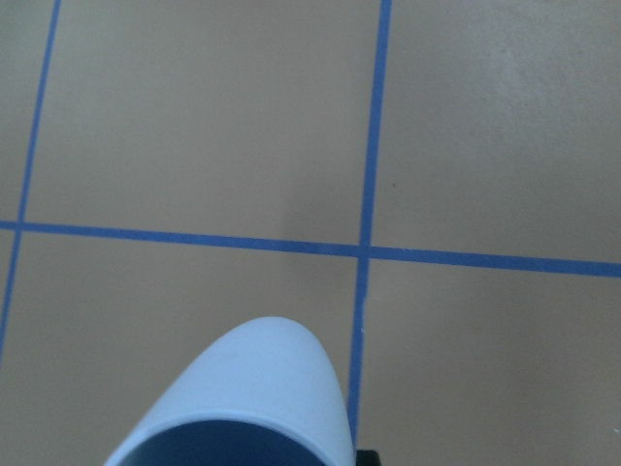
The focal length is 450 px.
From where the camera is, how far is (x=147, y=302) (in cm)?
44.6

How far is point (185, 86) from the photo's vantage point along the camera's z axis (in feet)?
1.547

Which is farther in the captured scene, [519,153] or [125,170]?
[125,170]

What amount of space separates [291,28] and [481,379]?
1.176ft

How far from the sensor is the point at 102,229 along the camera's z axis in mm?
477

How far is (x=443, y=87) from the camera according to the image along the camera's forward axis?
0.380 metres

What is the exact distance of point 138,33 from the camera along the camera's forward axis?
50.5cm

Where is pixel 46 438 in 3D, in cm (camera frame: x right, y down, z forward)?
(-27.5, 21.5, 46.3)

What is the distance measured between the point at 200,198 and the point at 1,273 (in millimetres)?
273

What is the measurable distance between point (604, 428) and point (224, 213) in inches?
13.71

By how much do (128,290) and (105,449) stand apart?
155 mm

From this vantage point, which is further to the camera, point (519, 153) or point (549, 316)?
point (519, 153)

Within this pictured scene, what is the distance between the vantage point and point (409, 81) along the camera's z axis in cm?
39.1

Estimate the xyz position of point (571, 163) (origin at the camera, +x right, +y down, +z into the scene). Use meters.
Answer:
(0.197, -0.051, 0.339)

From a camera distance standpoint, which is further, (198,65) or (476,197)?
(198,65)

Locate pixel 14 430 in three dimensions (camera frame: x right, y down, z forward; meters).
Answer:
(-0.319, 0.214, 0.479)

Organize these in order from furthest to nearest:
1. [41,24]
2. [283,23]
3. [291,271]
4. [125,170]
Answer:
[41,24] > [125,170] > [283,23] > [291,271]

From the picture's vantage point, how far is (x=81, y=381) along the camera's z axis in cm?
45.9

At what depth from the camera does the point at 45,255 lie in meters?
0.500

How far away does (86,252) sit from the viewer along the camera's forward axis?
480 mm

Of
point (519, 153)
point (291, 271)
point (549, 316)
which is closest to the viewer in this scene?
point (549, 316)

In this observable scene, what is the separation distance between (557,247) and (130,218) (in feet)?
1.305

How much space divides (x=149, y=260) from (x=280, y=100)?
206 mm
